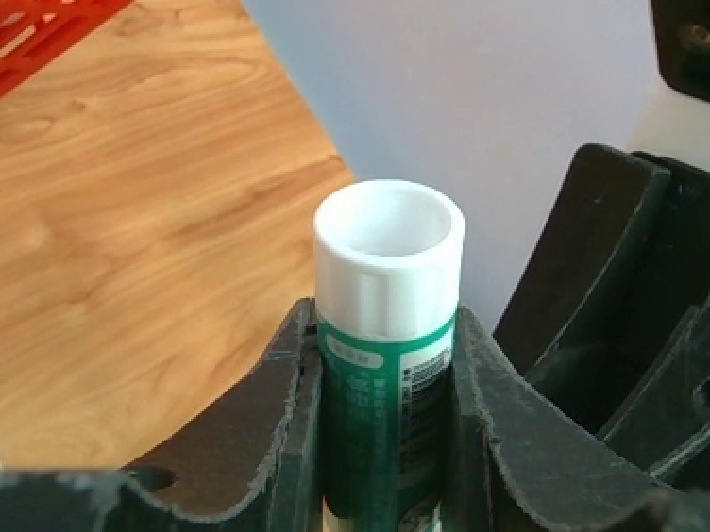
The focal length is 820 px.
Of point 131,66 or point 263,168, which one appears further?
point 263,168

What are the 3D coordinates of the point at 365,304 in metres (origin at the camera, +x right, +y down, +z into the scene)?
(0.001, 0.005, 0.102)

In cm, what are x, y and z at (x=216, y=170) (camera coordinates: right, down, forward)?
(-10.8, -7.5, 64.5)

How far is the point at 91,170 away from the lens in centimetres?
55.2

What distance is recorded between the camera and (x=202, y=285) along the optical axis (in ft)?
1.91

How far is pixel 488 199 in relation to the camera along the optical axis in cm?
80.7

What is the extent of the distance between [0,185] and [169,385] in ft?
0.52

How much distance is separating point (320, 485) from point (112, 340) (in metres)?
0.41

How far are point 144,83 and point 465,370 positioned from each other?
22.40 inches

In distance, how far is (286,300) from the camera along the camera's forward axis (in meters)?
0.64

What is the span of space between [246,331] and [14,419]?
188mm

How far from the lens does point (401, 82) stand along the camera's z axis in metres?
0.81

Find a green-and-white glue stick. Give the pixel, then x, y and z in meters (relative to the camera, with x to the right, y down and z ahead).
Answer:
(389, 395), at (0.005, 0.017, 0.110)

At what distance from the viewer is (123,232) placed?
1.800 feet

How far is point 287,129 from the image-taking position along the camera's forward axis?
0.75 m

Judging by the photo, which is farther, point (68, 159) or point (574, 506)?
point (68, 159)

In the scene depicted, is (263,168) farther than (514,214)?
No

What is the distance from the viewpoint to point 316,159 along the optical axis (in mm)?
758
